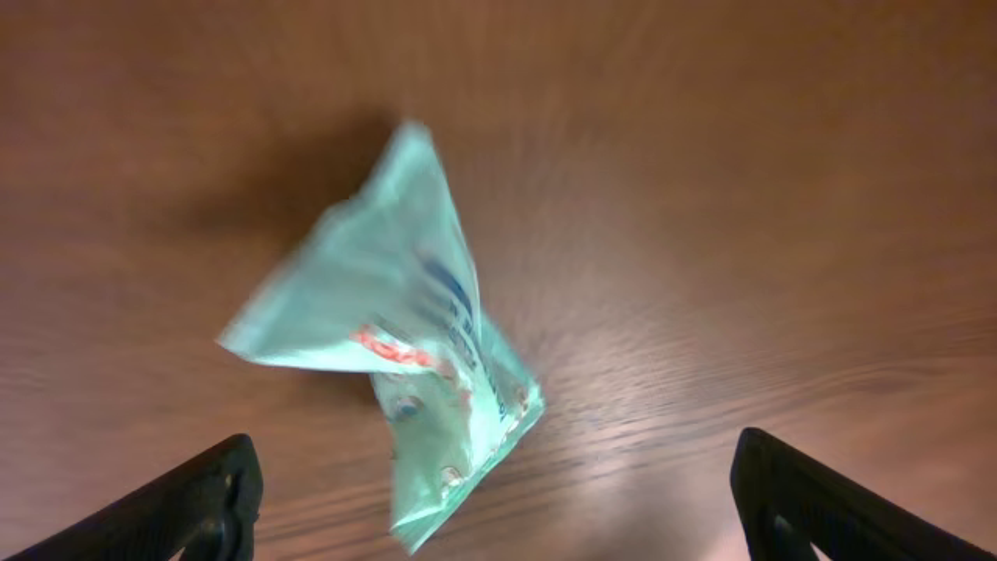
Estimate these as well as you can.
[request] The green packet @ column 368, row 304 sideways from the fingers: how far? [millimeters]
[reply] left: 37
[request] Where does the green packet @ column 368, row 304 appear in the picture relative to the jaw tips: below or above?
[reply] Above
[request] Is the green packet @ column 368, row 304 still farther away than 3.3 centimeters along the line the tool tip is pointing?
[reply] Yes
